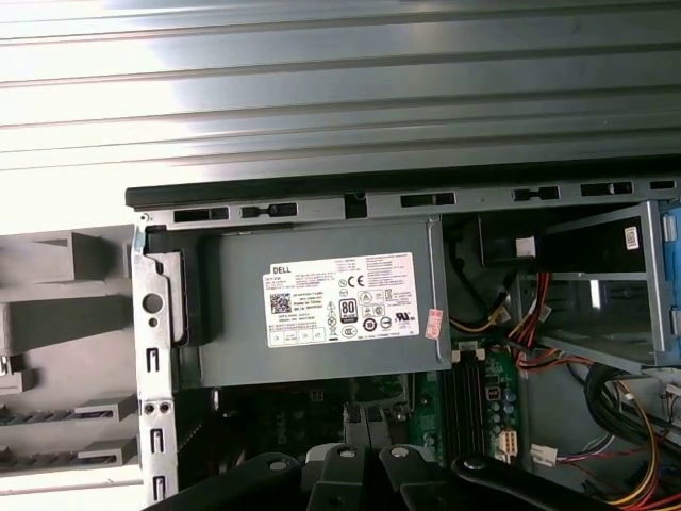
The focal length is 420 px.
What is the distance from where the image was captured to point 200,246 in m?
0.209

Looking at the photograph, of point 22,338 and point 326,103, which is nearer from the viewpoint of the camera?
point 22,338

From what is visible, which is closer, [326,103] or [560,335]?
[560,335]

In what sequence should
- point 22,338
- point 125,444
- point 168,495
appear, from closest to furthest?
point 168,495 < point 22,338 < point 125,444

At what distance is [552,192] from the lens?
0.210 metres

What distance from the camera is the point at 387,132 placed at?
0.381m

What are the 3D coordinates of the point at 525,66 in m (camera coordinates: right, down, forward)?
(0.171, -0.180, 0.386)

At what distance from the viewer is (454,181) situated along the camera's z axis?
8.21 inches

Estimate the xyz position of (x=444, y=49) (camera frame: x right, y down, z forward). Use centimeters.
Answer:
(9.5, -19.5, 38.5)

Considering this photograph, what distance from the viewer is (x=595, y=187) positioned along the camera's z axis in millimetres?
211

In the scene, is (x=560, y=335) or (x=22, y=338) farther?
(x=560, y=335)

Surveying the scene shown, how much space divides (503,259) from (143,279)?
0.182m

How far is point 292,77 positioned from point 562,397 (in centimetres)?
37.6

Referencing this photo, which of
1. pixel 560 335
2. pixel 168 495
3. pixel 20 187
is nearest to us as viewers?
pixel 168 495

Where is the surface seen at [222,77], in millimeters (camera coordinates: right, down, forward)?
(-107, -167, 381)

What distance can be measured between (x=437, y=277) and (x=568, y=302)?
0.685ft

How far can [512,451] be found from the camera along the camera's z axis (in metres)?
0.341

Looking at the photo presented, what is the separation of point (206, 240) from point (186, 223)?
1.3 centimetres

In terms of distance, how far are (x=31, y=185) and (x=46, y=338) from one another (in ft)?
0.612

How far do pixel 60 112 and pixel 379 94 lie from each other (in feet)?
0.952

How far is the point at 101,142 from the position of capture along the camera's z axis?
0.377 metres

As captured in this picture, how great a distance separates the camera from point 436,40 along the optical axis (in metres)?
0.385

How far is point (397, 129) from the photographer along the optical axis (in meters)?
0.381
